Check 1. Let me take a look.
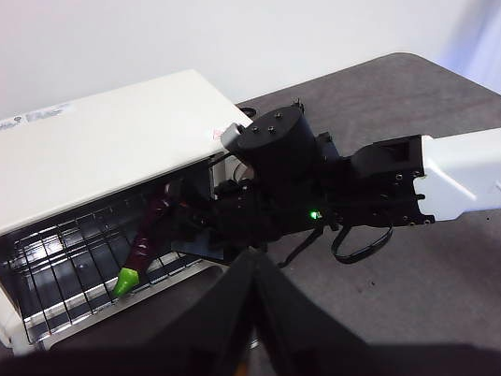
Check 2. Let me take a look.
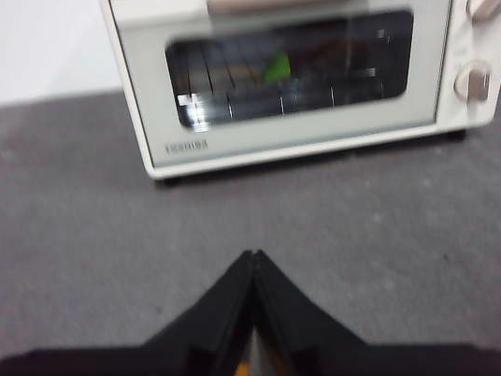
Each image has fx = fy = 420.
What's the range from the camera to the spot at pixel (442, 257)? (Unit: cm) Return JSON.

{"value_cm": 33.2}

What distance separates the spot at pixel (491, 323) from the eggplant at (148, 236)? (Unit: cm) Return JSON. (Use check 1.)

{"value_cm": 45.6}

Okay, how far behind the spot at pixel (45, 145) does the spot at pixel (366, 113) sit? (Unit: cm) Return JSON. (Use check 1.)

{"value_cm": 42.9}

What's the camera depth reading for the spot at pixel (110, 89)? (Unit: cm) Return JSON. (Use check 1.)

{"value_cm": 79.4}

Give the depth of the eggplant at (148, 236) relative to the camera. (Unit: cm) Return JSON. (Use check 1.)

{"value_cm": 52.1}

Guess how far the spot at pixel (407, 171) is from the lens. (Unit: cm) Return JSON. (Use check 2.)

{"value_cm": 43.6}

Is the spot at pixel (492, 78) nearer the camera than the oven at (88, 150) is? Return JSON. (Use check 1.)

{"value": false}

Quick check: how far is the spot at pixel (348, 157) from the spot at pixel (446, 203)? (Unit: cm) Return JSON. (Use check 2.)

{"value_cm": 11.8}

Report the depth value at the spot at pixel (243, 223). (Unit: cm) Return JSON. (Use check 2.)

{"value_cm": 39.2}

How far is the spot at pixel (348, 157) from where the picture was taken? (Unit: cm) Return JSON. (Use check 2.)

{"value_cm": 47.0}

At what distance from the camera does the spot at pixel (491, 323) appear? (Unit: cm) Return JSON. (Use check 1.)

{"value_cm": 55.8}

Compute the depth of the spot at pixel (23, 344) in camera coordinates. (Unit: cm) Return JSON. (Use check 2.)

{"value_cm": 30.3}

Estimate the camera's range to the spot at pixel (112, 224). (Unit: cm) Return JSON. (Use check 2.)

{"value_cm": 41.1}

